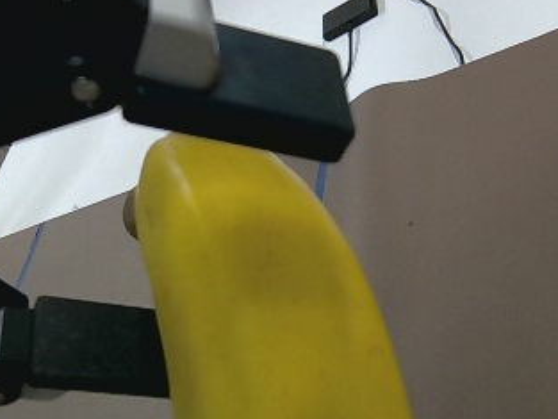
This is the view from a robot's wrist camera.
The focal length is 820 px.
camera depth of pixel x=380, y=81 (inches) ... 36.1
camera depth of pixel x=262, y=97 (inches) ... 5.2
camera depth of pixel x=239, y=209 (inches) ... 6.1
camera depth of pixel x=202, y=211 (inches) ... 6.1
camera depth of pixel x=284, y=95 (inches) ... 5.2
